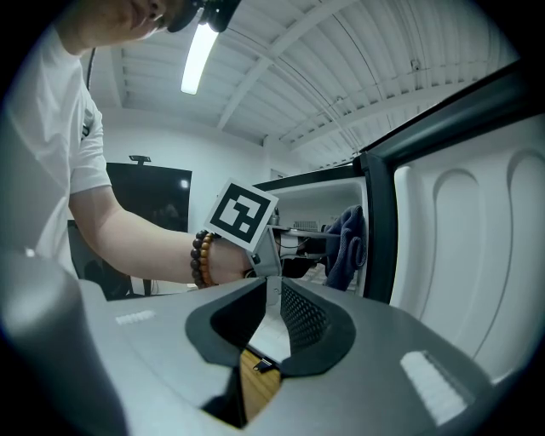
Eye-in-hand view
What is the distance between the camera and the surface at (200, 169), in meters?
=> Around 1.7 m.
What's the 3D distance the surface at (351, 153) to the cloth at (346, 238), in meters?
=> Around 3.6 m.
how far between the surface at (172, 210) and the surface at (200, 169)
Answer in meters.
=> Around 0.8 m.
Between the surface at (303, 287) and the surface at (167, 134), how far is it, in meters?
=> Around 2.4 m.
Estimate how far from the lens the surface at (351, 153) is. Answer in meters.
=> Around 2.8 m.
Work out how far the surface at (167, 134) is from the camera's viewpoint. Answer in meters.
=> Around 1.4 m.
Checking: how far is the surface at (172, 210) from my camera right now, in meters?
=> Around 1.2 m.
